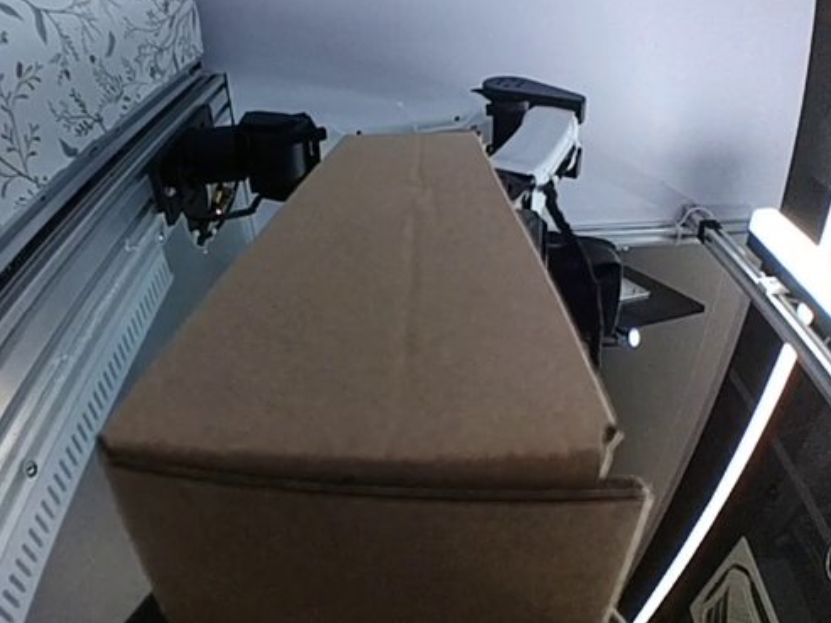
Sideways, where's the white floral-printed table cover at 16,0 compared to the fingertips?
229 millimeters left.
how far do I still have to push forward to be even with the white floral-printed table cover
272 millimeters.
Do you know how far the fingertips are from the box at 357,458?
58 millimeters.
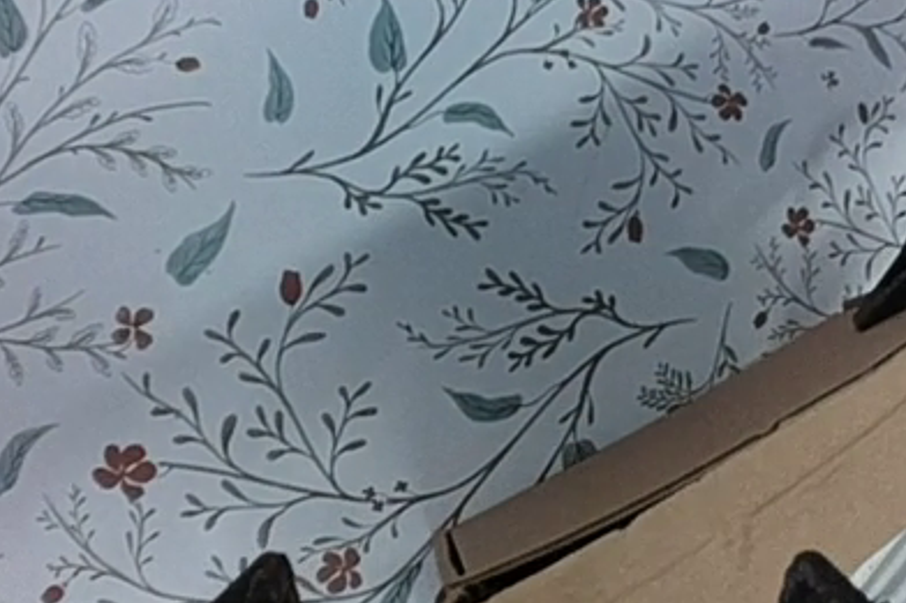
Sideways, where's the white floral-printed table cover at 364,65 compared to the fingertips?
64 millimeters left.
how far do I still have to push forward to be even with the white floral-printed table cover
208 millimeters.
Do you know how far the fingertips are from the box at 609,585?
88 millimeters.
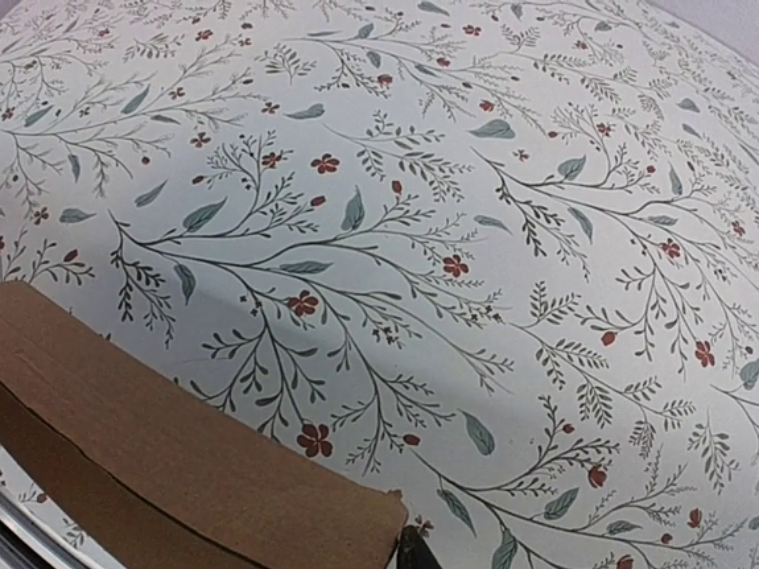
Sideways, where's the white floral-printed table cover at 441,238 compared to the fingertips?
58 millimeters right.
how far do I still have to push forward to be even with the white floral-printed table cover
188 millimeters.
